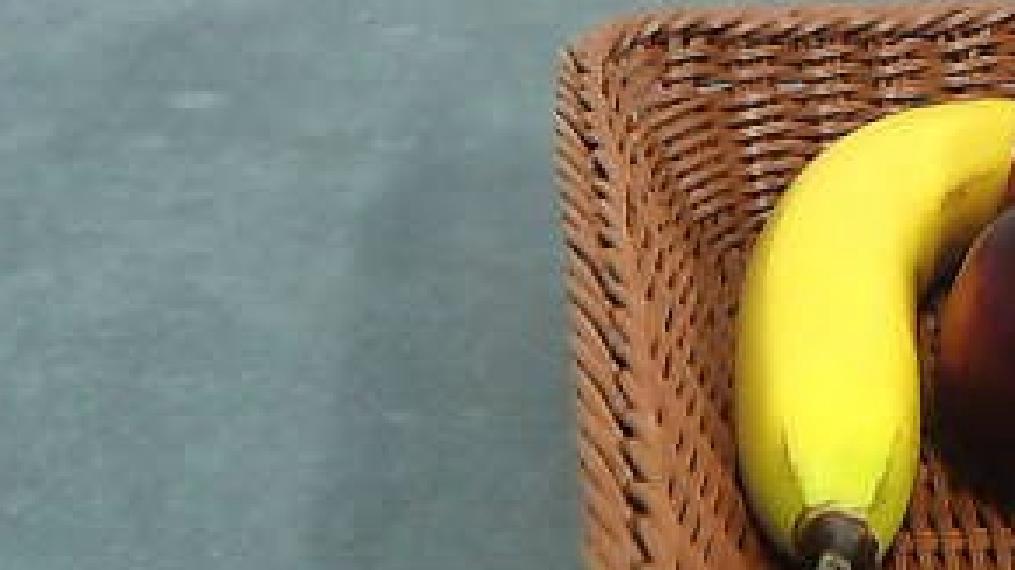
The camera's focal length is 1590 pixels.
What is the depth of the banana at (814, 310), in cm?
34.1
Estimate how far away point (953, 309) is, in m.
0.325
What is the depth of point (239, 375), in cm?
38.8
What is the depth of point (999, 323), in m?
0.308
